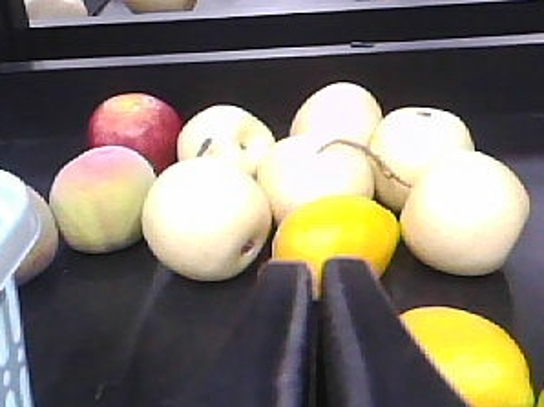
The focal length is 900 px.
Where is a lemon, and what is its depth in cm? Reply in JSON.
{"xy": [345, 225], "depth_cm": 56.8}
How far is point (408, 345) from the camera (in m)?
0.094
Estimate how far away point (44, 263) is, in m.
0.622
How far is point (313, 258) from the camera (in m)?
0.553
